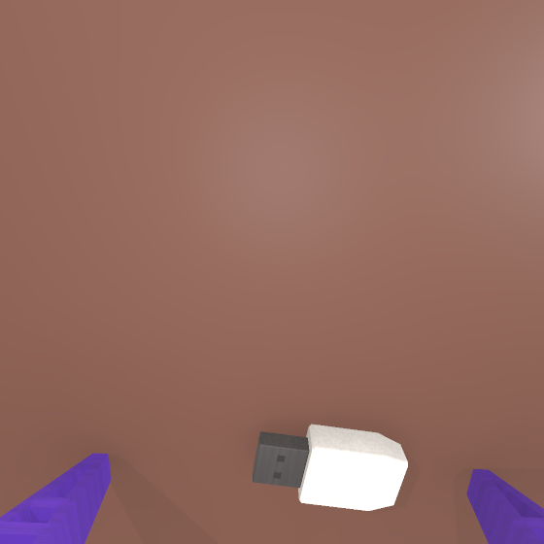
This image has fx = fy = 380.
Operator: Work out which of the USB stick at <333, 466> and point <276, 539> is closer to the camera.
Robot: USB stick at <333, 466>
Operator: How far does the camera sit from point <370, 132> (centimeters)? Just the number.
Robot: 7.1
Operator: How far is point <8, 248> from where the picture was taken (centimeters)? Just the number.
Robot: 7.9
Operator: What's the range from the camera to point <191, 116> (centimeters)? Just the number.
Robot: 7.0
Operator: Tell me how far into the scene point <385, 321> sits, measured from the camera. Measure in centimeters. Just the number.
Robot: 8.5
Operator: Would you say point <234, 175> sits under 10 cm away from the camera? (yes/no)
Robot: yes
